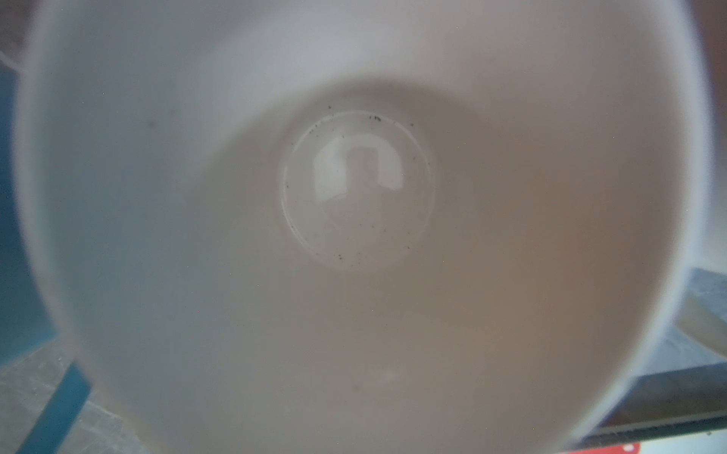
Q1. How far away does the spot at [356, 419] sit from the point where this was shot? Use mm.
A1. It's 72mm away.

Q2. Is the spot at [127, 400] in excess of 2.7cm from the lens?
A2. Yes.

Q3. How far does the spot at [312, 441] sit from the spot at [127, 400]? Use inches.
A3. Just about 1.3in.

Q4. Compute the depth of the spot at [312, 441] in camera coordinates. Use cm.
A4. Depth: 5.1cm.

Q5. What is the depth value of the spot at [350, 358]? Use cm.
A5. The spot at [350, 358] sits about 7.0cm away.

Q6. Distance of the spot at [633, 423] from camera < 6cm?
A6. No.

